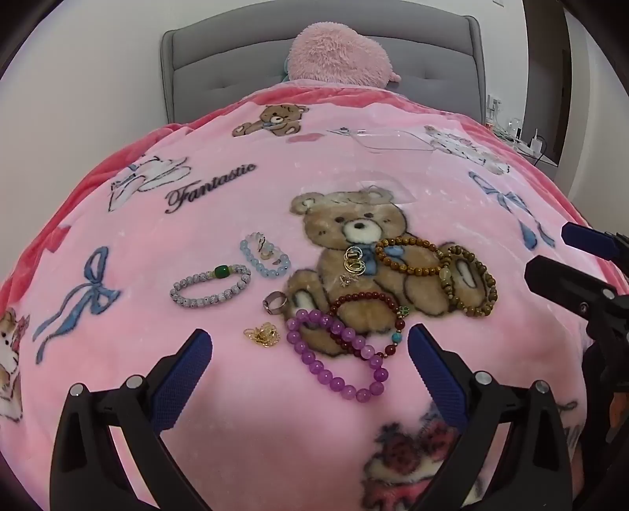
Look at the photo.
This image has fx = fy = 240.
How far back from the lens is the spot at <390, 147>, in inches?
Depth: 16.5 inches.
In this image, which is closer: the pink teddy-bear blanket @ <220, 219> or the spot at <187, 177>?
The pink teddy-bear blanket @ <220, 219> is the nearer one.
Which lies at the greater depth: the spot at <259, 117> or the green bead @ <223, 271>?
The more distant is the spot at <259, 117>.
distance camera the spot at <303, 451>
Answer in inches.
I'd estimate 4.4 inches.
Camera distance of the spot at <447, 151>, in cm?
Its depth is about 39.6 centimetres.
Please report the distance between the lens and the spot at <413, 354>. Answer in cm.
The camera is 10.3 centimetres from the spot at <413, 354>.
